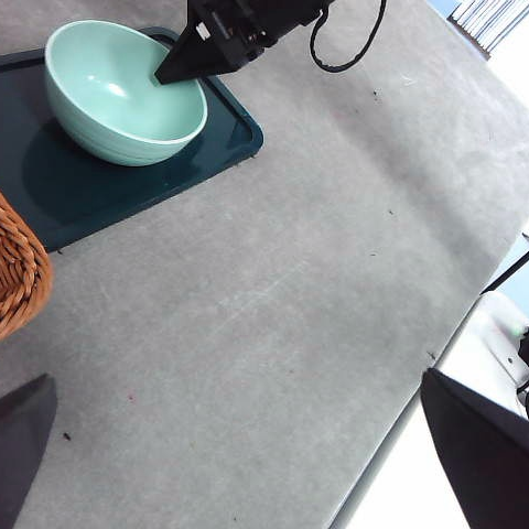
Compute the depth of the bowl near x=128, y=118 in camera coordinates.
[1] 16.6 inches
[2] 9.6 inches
1

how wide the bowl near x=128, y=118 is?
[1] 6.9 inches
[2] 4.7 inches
2

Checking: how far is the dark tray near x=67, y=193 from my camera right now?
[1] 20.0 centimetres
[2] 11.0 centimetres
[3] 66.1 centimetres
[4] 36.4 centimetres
4

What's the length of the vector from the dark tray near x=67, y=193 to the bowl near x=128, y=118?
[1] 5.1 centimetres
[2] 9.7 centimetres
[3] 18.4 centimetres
2

